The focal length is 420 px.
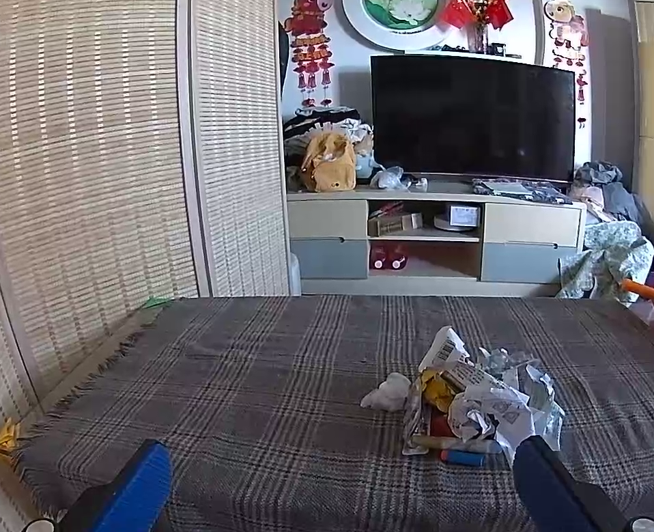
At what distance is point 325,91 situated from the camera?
2172mm

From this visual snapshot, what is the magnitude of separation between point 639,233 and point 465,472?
6.372 feet

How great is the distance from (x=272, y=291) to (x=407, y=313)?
2.242 ft

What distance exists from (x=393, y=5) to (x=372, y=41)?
254 millimetres

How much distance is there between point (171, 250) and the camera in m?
0.926

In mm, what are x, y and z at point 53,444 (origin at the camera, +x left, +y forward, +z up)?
(354, 419, -212)

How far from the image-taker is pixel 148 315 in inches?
31.83

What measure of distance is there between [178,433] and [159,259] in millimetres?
544

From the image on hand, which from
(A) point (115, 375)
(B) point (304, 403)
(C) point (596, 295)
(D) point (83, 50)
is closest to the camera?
(B) point (304, 403)

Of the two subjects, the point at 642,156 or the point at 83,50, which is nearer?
the point at 83,50

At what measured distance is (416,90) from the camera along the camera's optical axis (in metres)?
1.977

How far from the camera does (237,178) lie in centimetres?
111.1

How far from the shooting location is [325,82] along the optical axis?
7.082 ft

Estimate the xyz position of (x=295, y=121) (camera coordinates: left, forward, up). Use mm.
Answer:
(160, 2057, 740)

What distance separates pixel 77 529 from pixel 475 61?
7.564 feet

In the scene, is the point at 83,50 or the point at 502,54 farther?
the point at 502,54

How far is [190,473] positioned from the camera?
0.386m

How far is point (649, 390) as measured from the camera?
0.453 metres

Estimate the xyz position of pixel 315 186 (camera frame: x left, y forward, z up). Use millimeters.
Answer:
(53, 1817, 349)

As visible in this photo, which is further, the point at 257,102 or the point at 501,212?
the point at 501,212

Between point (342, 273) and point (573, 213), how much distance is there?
1.087 meters

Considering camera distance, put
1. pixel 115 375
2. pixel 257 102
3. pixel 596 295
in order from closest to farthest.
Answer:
pixel 115 375, pixel 257 102, pixel 596 295

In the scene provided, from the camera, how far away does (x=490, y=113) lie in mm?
1951
